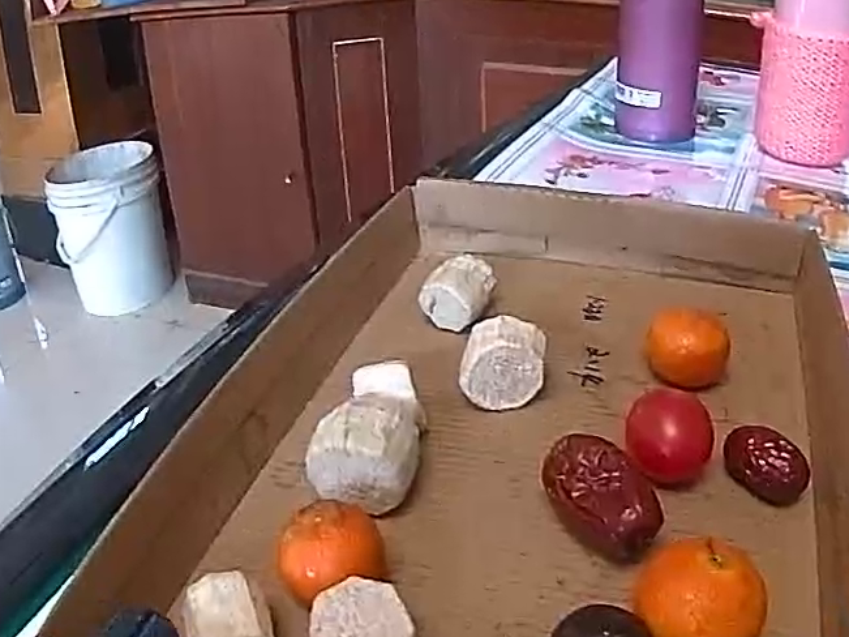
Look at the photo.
Input: If the image were mistakenly rotated 180 degrees, which side of centre would the red fruit at (667, 426) land on, left or right?
Output: left
Input: If only a small saucer is free to put one down on, which would fit on it more easily, the red fruit at (667, 426) or the white bucket at (102, 191)?
Output: the red fruit
Input: In a smallest-to-largest lineup, would putting the red fruit at (667, 426) before the white bucket at (102, 191) be a mistake?
Output: no
